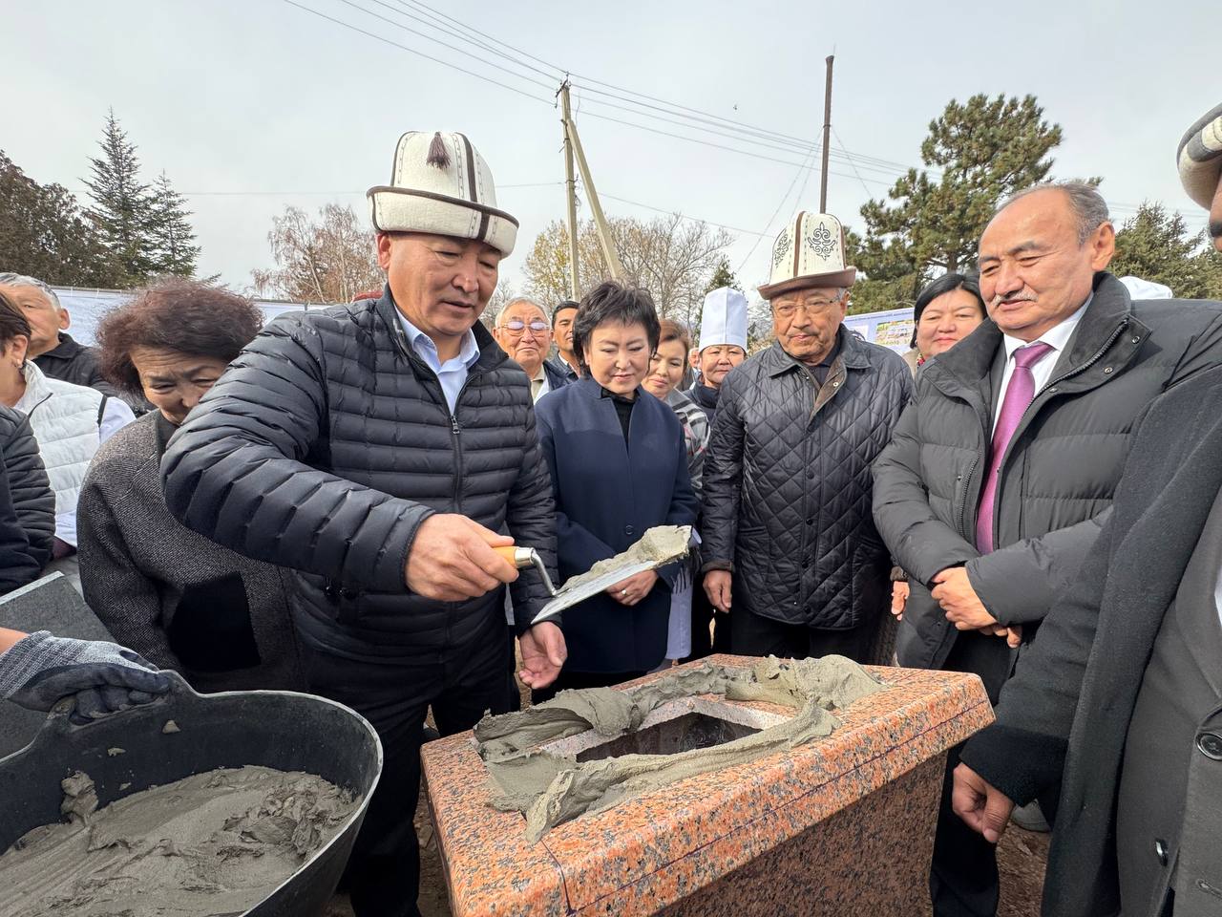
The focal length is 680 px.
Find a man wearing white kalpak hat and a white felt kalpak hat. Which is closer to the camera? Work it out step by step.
Man wearing white kalpak hat: pixel (801, 466), depth ≈ 175.3 cm
White felt kalpak hat: pixel (441, 192), depth ≈ 114.2 cm
Depths: 114.2 < 175.3
Closer to the camera: white felt kalpak hat
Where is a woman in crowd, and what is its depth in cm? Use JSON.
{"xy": [612, 487], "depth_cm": 167.6}
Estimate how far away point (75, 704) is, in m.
0.839
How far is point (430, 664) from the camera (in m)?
1.268
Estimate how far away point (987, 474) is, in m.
1.372
